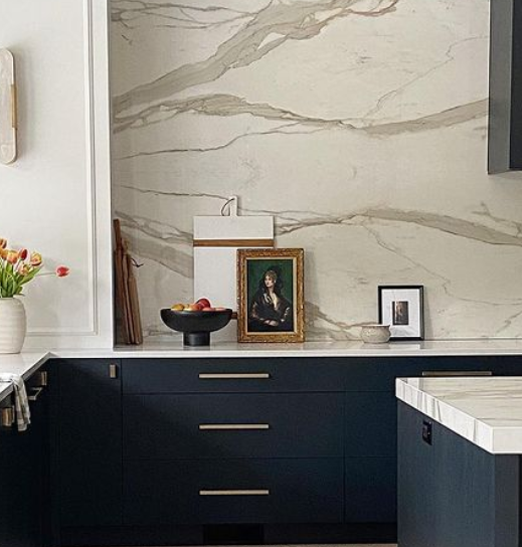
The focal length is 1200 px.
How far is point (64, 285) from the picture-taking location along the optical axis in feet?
15.7

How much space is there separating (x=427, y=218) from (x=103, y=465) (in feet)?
5.79

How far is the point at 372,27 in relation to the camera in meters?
5.18

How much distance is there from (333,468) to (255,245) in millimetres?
1045

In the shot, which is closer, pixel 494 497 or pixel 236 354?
pixel 494 497

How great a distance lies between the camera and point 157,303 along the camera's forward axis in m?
5.16

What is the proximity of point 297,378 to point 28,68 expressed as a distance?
5.29 feet

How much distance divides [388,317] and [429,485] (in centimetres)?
207

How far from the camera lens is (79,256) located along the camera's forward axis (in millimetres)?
4790

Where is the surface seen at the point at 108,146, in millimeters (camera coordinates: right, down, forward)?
(-605, -502, 4772)

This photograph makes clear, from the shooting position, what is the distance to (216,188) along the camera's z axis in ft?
16.9

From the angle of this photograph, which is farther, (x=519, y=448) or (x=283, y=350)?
(x=283, y=350)

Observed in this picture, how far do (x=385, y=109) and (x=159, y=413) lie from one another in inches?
65.3

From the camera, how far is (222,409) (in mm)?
4656

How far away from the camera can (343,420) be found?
4.67 metres

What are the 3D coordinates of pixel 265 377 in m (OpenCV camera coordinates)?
(0.02, 0.41, 4.66)

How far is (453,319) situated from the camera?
5234 mm

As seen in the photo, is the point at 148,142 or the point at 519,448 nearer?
the point at 519,448

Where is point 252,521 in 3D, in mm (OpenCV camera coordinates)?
(-32, 976, 4682)

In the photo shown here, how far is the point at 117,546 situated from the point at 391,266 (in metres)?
1.67

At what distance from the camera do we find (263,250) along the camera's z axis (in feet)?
16.7
